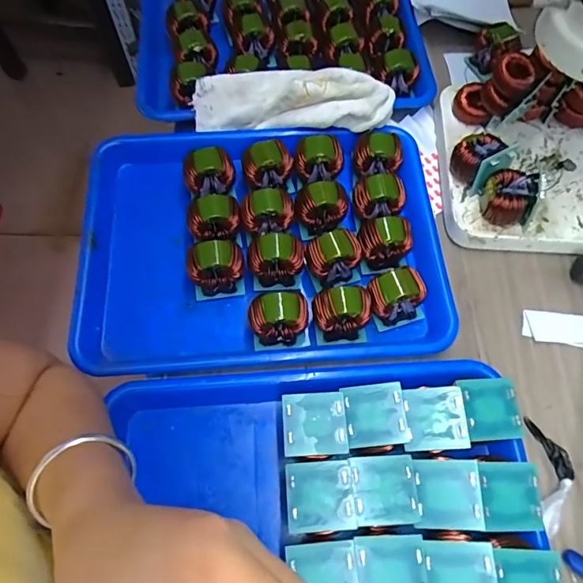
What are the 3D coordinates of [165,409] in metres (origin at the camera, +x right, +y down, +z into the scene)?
(-0.106, 0.100, 0.385)

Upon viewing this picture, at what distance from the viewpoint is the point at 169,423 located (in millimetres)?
379

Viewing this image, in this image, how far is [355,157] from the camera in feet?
1.526

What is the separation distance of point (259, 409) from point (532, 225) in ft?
1.017

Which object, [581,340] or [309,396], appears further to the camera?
[581,340]

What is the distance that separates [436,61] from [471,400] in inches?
17.38

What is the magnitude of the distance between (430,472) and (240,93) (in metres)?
0.394

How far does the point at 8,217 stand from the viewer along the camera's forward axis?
1.725 m

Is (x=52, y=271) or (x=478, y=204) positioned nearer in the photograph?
(x=478, y=204)

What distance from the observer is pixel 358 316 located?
14.88 inches

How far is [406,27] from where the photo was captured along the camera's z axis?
52.1 cm

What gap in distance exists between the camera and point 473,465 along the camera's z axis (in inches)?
12.70

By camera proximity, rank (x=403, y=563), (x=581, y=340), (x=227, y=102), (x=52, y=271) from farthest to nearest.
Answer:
(x=52, y=271)
(x=227, y=102)
(x=581, y=340)
(x=403, y=563)

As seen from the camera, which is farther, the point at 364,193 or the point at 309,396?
the point at 364,193

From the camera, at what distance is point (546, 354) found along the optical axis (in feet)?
1.367

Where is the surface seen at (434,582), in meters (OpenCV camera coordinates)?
(0.094, 0.192, 0.301)

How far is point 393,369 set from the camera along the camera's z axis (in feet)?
1.237

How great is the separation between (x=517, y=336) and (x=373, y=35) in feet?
1.195

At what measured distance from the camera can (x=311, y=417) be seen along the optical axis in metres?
0.343

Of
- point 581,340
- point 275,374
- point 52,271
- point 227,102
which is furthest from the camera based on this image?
point 52,271

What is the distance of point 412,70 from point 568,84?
153 mm

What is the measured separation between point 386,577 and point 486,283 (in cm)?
27.4

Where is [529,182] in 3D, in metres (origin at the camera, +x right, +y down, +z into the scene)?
(0.214, -0.099, 0.412)
